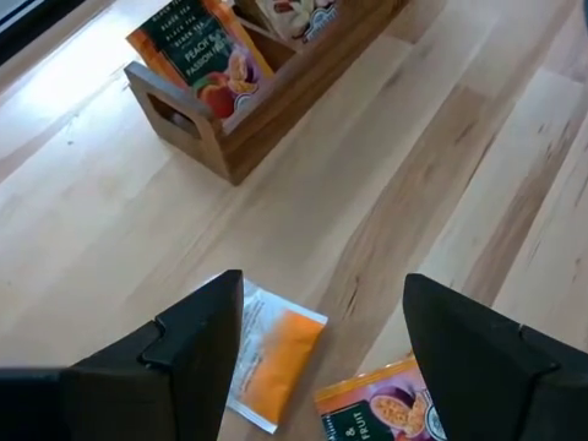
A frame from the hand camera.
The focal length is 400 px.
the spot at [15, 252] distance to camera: 253 mm
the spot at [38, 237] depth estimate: 257 mm
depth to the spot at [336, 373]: 213 mm
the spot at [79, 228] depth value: 259 mm
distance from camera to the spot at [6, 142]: 292 mm
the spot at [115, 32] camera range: 338 mm
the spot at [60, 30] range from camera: 342 mm
